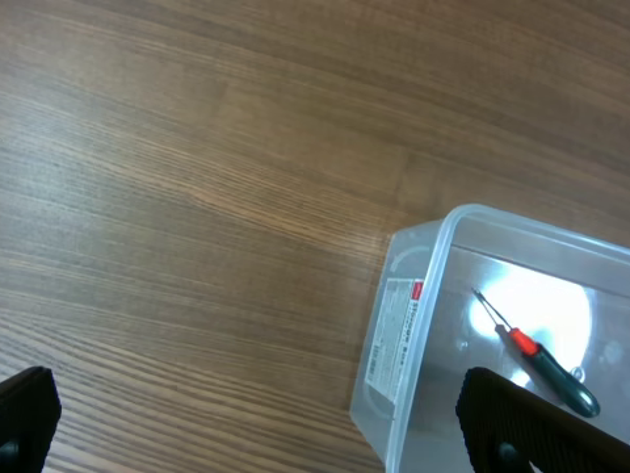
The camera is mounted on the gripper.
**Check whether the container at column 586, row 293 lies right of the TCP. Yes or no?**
yes

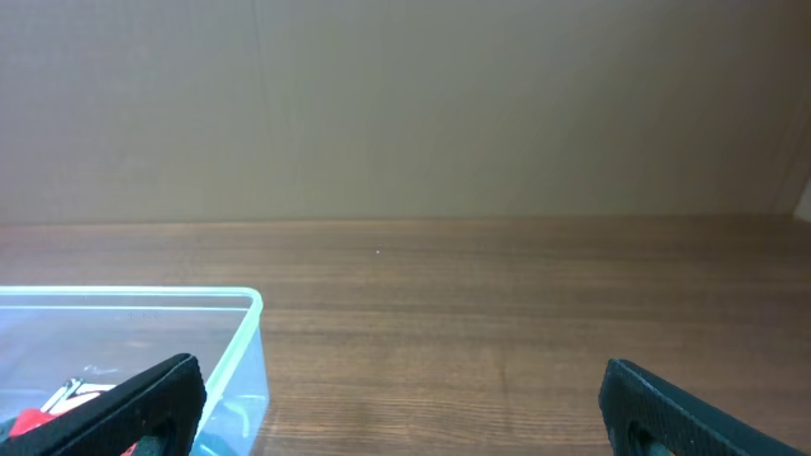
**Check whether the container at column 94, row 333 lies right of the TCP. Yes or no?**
no

